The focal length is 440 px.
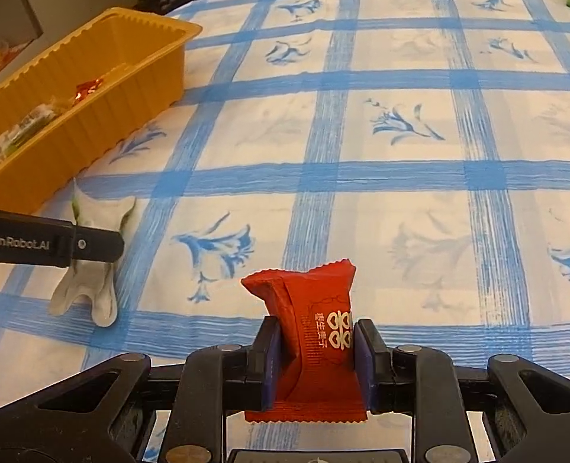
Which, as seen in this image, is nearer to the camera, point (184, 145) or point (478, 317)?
point (478, 317)

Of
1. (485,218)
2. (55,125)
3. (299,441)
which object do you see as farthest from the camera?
(55,125)

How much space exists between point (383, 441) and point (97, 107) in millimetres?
317

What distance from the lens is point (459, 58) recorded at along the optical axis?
35.5 cm

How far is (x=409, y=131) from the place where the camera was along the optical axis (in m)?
0.306

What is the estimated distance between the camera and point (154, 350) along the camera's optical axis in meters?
0.239

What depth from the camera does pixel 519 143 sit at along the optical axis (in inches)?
10.84

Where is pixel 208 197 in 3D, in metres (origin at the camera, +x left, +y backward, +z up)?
(0.054, -0.307, 0.023)

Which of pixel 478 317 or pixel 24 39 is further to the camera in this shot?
pixel 24 39

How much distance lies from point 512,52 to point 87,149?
15.59 inches

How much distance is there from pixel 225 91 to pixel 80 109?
5.40 inches

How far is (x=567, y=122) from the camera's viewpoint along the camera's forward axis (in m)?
0.279

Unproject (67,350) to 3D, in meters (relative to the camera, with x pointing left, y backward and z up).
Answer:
(0.139, -0.251, -0.076)

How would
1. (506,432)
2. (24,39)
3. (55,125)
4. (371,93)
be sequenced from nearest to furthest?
(506,432)
(55,125)
(371,93)
(24,39)

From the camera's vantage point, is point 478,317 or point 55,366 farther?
point 55,366

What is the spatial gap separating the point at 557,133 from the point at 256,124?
235 millimetres

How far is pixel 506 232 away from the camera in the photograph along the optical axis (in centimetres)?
23.5

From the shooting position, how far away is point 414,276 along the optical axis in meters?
0.233

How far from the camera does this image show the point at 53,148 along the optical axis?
322 millimetres

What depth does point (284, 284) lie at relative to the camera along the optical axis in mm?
143

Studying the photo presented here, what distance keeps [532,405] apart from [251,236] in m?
0.223

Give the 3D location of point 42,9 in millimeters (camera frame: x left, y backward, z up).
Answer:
(1290, -1846, 1137)

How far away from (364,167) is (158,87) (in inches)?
8.00
